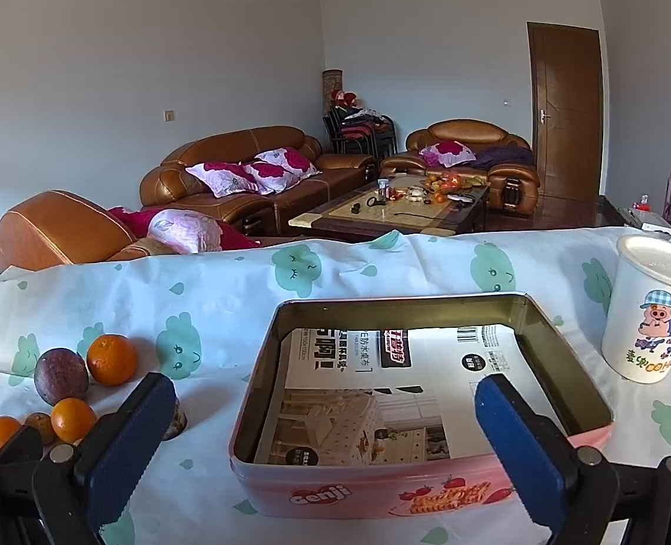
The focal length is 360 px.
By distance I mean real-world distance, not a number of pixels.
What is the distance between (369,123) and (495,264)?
3930mm

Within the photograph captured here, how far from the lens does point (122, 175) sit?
7.386 ft

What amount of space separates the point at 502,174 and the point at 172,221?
9.234 ft

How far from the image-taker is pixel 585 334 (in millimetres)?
273

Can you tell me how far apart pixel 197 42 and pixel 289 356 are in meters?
3.303

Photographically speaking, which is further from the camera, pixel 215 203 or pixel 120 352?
pixel 215 203

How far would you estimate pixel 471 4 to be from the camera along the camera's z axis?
3.197 metres

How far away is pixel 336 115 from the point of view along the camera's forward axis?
400.5 centimetres

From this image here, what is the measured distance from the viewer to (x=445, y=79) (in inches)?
146.79

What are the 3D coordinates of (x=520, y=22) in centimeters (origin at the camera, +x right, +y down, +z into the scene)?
(217.2, -289.0, 305.0)

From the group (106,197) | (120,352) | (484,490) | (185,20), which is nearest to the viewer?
(484,490)

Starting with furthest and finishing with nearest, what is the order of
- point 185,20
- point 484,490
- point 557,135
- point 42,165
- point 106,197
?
point 557,135, point 185,20, point 106,197, point 42,165, point 484,490

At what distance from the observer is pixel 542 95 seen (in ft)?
10.940

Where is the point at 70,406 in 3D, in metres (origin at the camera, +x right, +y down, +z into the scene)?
(-0.186, 0.096, 0.192)

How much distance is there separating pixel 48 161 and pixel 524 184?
12.292 ft

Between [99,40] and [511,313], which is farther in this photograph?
[99,40]

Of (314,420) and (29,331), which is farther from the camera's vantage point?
(29,331)

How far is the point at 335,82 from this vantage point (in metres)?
4.316

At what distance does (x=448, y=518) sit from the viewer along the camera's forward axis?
150 mm

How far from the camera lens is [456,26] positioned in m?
3.399

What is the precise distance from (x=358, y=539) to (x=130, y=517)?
128mm

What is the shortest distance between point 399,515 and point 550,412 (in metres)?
0.124

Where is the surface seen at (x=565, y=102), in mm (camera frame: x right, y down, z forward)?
(2691, -1959, 3234)
